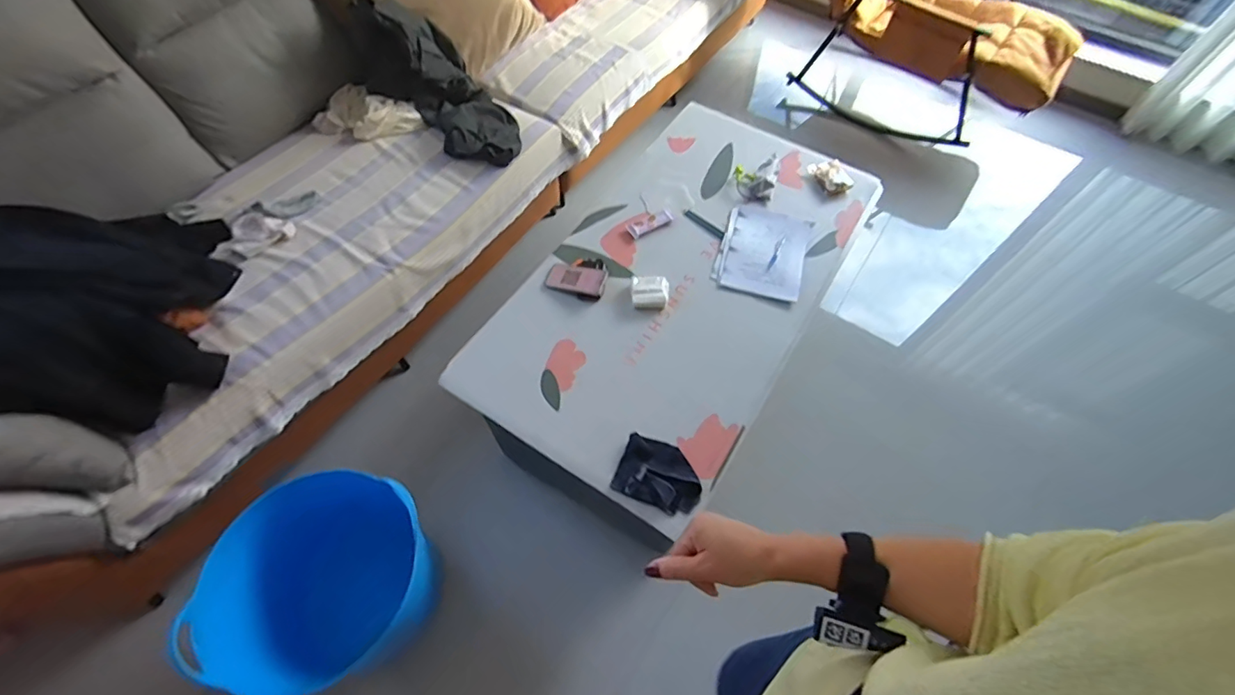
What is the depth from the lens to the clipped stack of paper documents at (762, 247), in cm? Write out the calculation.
Opposite edges: (720, 244), (803, 267)
Real span parallel to the image plane ≈ 25.9 cm
Span in the image = sqrt((803 - 720)^2 + (267 - 244)^2) = 86 px
Focal length ≈ 520 px
Depth = focal length * real span / span in the image = 520 * 25.9 / 86 = 156.6 cm
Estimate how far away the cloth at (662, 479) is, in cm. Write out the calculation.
Opposite edges: (619, 460), (701, 494)
Real span parallel to the image plane ≈ 20.1 cm
Span in the image = sqrt((701 - 619)^2 + (494 - 460)^2) = 89 px
Depth = focal length * real span / span in the image = 520 * 20.1 / 89 = 117.4 cm
